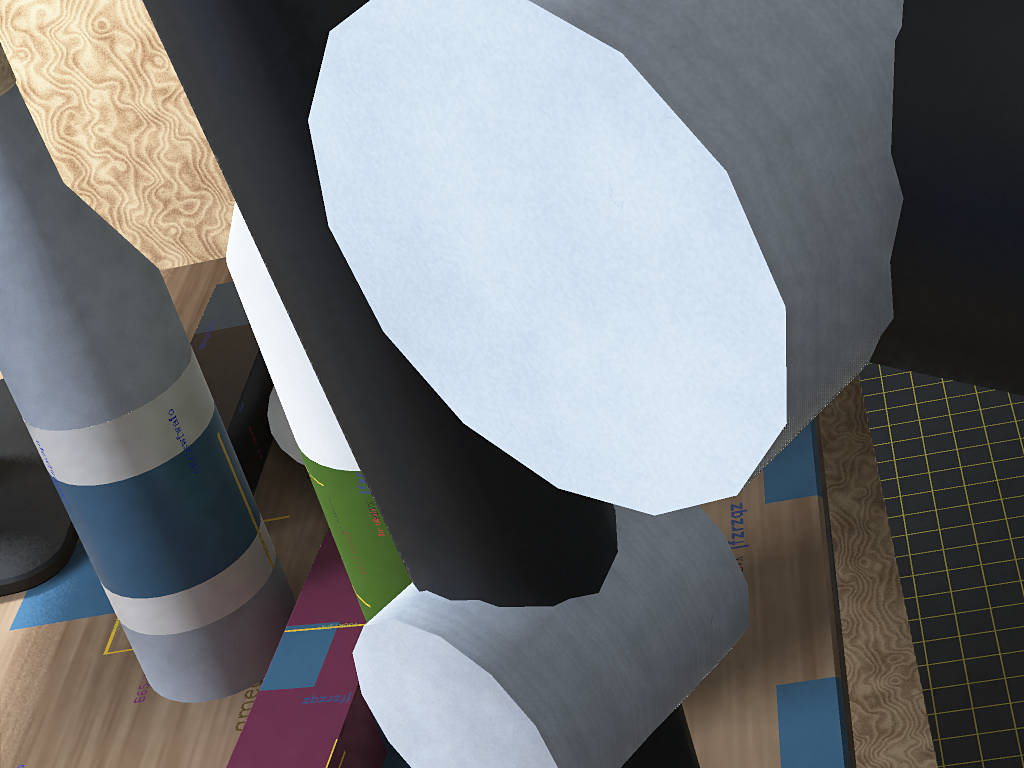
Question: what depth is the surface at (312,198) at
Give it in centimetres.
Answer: 48.1 cm

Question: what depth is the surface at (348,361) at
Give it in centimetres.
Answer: 50.5 cm

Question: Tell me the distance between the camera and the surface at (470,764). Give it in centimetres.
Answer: 55.8 cm

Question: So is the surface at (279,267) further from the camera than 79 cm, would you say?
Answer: No

